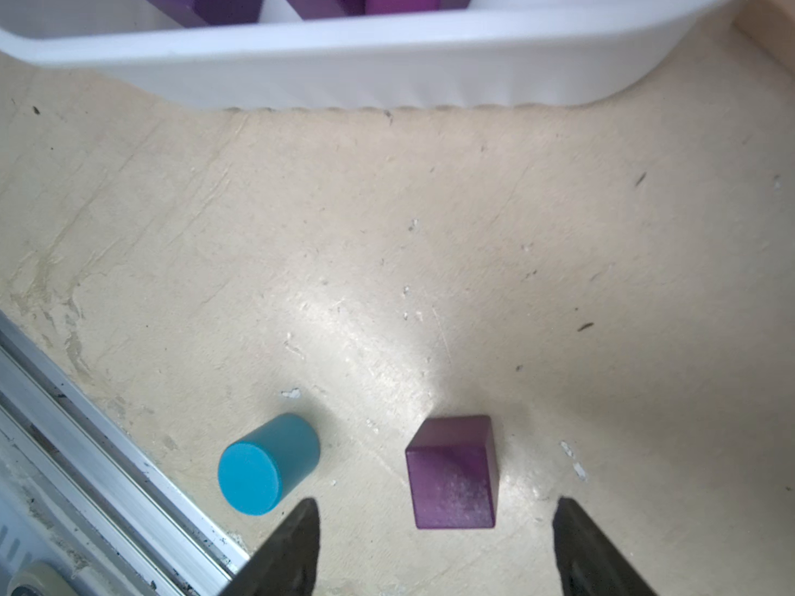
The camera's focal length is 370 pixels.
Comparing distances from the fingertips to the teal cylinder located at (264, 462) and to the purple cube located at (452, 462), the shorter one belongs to the purple cube.
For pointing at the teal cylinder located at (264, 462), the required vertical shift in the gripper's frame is down.
